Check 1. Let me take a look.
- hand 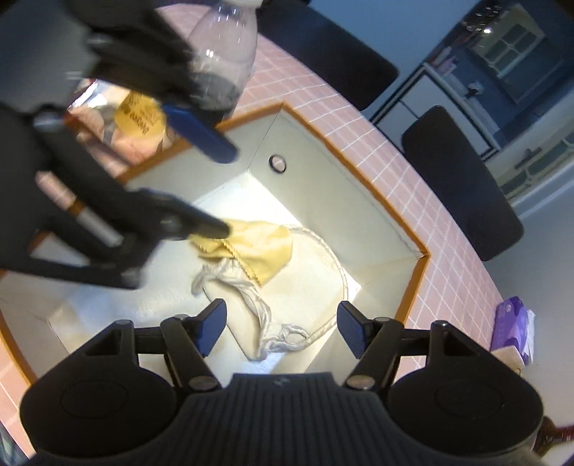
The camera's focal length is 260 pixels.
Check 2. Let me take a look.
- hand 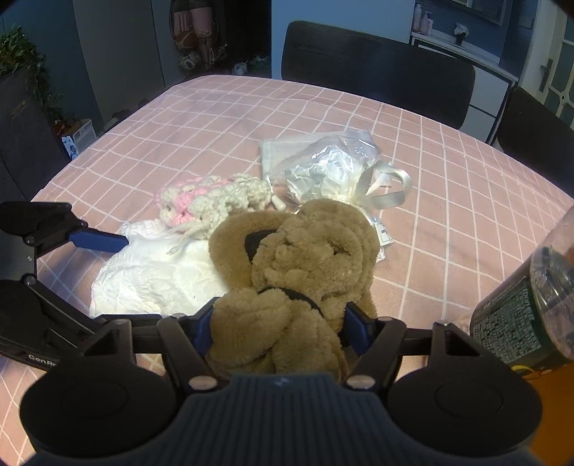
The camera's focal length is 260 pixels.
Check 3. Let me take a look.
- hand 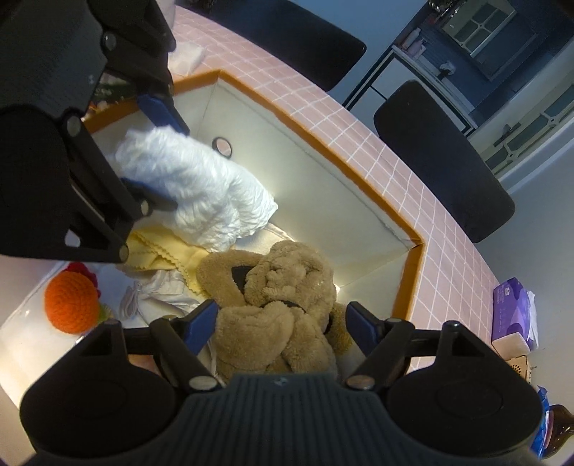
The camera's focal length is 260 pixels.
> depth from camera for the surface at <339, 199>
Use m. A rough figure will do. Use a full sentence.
The camera is separated from the surface at <339, 199> by 0.21 m.
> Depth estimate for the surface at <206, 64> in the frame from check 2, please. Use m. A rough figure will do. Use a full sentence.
The surface at <206, 64> in the frame from check 2 lies at roughly 2.29 m from the camera.
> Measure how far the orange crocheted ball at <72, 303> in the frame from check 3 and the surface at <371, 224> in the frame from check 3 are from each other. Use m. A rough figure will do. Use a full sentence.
Going straight from the orange crocheted ball at <72, 303> in the frame from check 3 to the surface at <371, 224> in the frame from check 3 covers 0.22 m.
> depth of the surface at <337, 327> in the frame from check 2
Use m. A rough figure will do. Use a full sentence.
The surface at <337, 327> in the frame from check 2 lies at roughly 0.12 m from the camera.
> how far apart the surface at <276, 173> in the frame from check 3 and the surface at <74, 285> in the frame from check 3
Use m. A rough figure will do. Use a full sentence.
A string stretched from the surface at <276, 173> in the frame from check 3 to the surface at <74, 285> in the frame from check 3 would measure 0.18 m.
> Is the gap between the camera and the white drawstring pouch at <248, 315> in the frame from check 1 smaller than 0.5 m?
yes
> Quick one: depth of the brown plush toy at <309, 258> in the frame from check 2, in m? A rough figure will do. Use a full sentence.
From where the picture was taken, the brown plush toy at <309, 258> in the frame from check 2 is about 0.12 m away.
